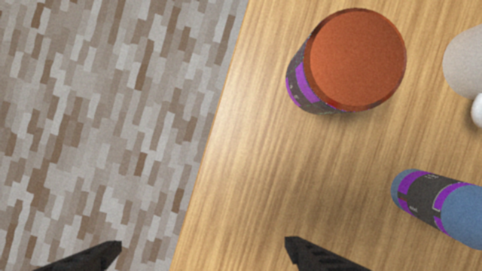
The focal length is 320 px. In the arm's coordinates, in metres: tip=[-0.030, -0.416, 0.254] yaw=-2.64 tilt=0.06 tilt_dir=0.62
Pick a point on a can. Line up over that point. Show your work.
Can: pixel (347, 63)
Going straight down, the gripper lands at: (228, 171)
Gap right in the image ≈ 0.090 m
Gap up in the image ≈ 0.094 m
Image right, in the arm's axes = (cos(yaw), sin(yaw)) = (cos(-2.64), sin(-2.64)) = (-0.877, -0.481)
Image up, in the arm's axes = (-sin(yaw), cos(yaw)) = (0.481, -0.877)
Move = gap right · image right + gap up · image up = 0.090 · (-0.877, -0.481) + 0.094 · (0.481, -0.877) = (-0.034, -0.126) m
New position = tip + move = (-0.030, -0.416) + (-0.034, -0.126) = (-0.064, -0.542) m
Distance to move = √((-0.034)² + (-0.126)²) = 0.131 m
Lined up already (within 0.02 m)? 0.131 ≥ 0.02, so no
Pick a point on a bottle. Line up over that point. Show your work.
Bottle: pixel (441, 204)
Going straight down, the gripper lands at: (228, 171)
Gap right in the image ≈ 0.173 m
Gap up in the image ≈ -0.013 m
Image right, in the arm's axes = (cos(yaw), sin(yaw)) = (cos(-2.64), sin(-2.64)) = (-0.877, -0.481)
Image up, in the arm's axes = (-sin(yaw), cos(yaw)) = (0.481, -0.877)
Move = gap right · image right + gap up · image up = 0.173 · (-0.877, -0.481) + (-0.013) · (0.481, -0.877) = (-0.158, -0.072) m
New position = tip + move = (-0.030, -0.416) + (-0.158, -0.072) = (-0.188, -0.488) m
Distance to move = √((-0.158)² + (-0.072)²) = 0.174 m
Lined up already (within 0.02 m)? 0.174 ≥ 0.02, so no
